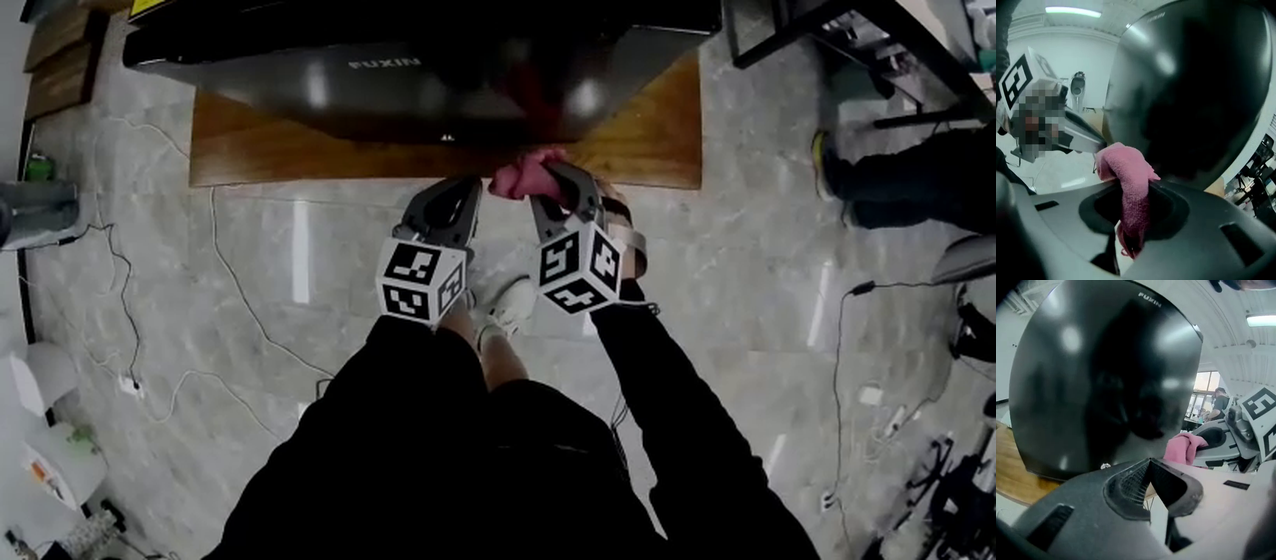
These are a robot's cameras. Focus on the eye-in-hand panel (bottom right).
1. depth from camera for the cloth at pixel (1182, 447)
10.8 centimeters
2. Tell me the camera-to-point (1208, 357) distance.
139.6 centimeters
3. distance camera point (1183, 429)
109.9 centimeters
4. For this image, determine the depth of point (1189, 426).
111.1 centimeters
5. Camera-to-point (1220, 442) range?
9.3 centimeters
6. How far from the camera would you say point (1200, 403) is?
503.0 centimeters
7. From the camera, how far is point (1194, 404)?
542.8 centimeters
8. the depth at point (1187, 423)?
107.1 centimeters
